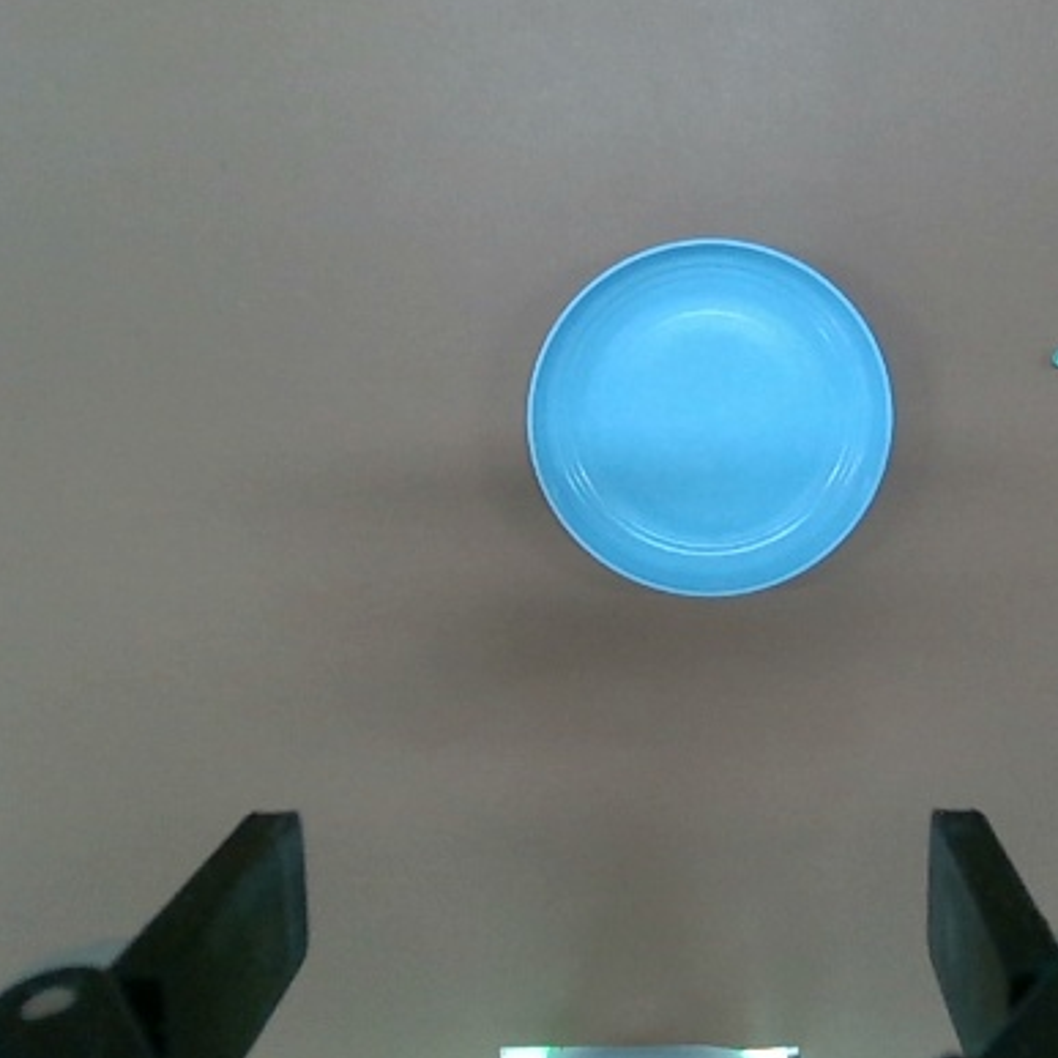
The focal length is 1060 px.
The physical width of the blue plate comes out to 0.197 metres.
The depth at the blue plate is 0.589 metres.
